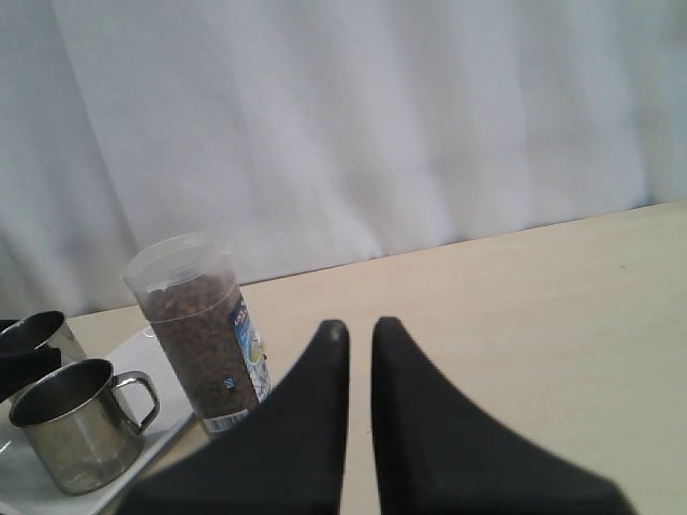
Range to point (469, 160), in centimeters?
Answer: 66.5cm.
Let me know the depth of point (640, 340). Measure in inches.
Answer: 17.5in.
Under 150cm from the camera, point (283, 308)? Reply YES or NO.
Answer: YES.
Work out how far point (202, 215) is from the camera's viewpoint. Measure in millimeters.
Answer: 729mm.
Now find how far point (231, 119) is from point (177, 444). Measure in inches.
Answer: 15.2in.
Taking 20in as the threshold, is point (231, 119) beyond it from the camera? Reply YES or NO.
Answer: YES.
